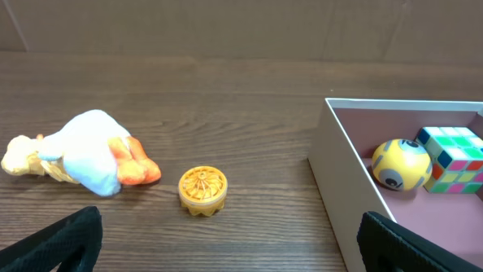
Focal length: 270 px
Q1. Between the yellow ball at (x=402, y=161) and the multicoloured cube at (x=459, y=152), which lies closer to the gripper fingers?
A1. the yellow ball

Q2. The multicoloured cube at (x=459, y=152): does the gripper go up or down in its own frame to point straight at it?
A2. down

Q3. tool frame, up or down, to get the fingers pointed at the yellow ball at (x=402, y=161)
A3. down

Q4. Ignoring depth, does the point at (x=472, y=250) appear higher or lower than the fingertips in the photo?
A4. lower

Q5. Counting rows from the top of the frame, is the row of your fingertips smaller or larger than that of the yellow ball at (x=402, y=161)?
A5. larger

